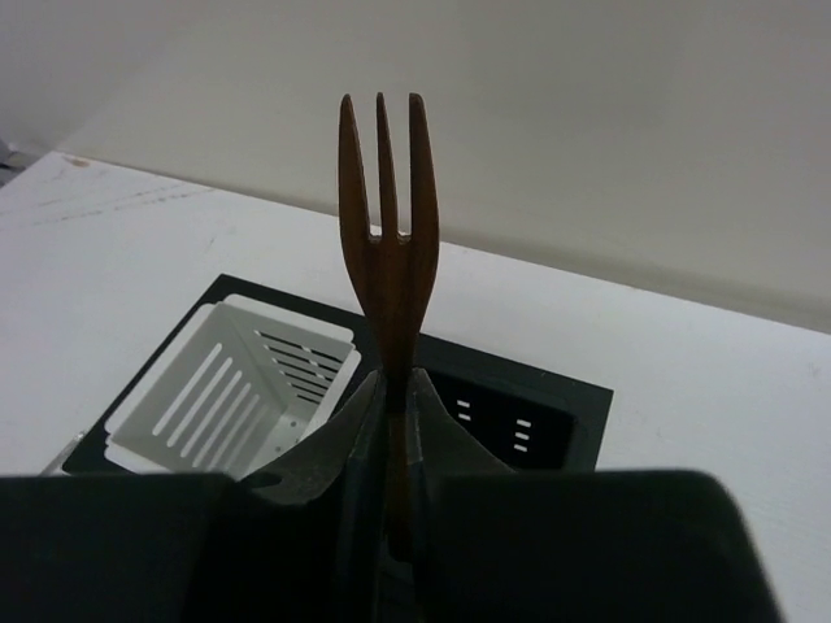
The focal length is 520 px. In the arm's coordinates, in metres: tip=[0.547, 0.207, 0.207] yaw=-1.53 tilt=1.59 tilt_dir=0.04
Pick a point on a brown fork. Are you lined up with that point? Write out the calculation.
Brown fork: at (391, 266)
Where the gripper would land if lowered vertically: (400, 381)
Error right in the picture ~ 0.002 m
Error up in the picture ~ 0.009 m
Picture right, in the arm's axes = (cos(yaw), sin(yaw)) = (cos(-1.53), sin(-1.53)) = (0.041, -0.999)
Picture up, in the arm's axes = (-sin(yaw), cos(yaw)) = (0.999, 0.041)
Move = error right * picture right + error up * picture up = 0.002 * (0.041, -0.999) + 0.009 * (0.999, 0.041) = (0.009, -0.002) m
Target = tip + move = (0.547, 0.207) + (0.009, -0.002) = (0.556, 0.205) m
Distance to move = sqrt(0.009**2 + (-0.002)**2) = 0.009 m
Lined up (within 0.02 m)? 0.009 < 0.02, so yes
